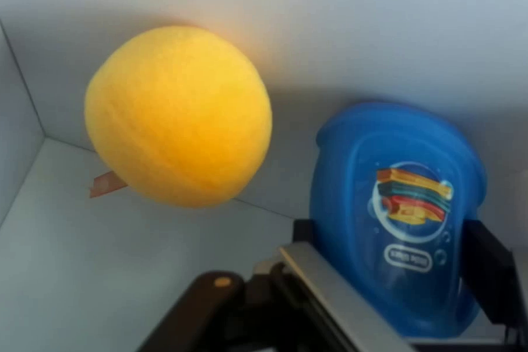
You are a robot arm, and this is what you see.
With the camera turning leftward, would whatever is at the centre of the current view leave the shot later or earlier than the blue bottle at 389,147? Return JSON. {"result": "later"}
If the blue bottle at 389,147 started tipping sideways toward the yellow toy, which side of the blue bottle at 389,147, right or left as the camera sees it, would need a brace? Return JSON. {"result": "left"}
If the yellow toy were slid straight up to the top edge of the photo, would it still be in the left half? Return JSON. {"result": "yes"}
